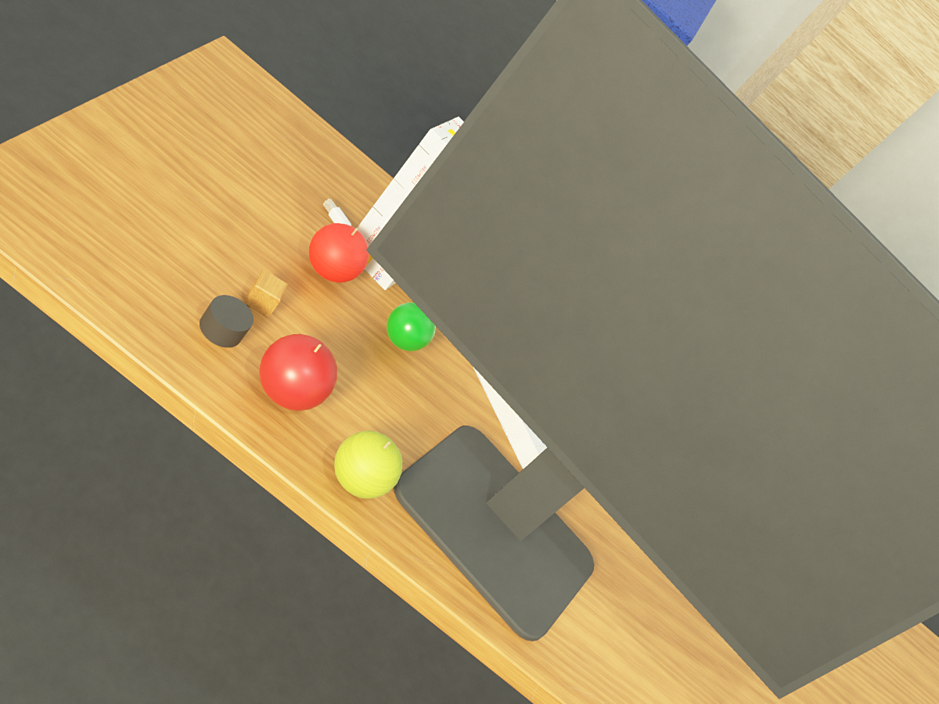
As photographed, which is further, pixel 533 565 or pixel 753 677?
pixel 753 677

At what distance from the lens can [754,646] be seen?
1.004 m

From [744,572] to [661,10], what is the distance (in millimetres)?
1742

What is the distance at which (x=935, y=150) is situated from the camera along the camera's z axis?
3.660 metres

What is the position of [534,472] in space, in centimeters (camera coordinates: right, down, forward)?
(6.8, 12.4, 107.5)

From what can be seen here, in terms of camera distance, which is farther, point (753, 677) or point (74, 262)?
point (753, 677)

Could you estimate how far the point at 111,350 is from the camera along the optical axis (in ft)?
3.234

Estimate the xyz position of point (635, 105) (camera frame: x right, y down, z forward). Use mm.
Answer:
(140, -208, 878)

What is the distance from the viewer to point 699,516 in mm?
984

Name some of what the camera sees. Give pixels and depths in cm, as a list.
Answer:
- monitor [673,353]: 94.0 cm
- ball [409,328]: 117.4 cm

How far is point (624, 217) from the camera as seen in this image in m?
0.918

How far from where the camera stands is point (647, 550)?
3.371 feet

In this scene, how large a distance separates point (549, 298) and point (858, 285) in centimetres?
27.8

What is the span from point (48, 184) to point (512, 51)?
281.1cm

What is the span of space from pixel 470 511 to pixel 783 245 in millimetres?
438

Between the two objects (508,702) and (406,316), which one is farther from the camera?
(508,702)

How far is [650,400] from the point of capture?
38.09 inches

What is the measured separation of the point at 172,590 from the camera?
1631 millimetres
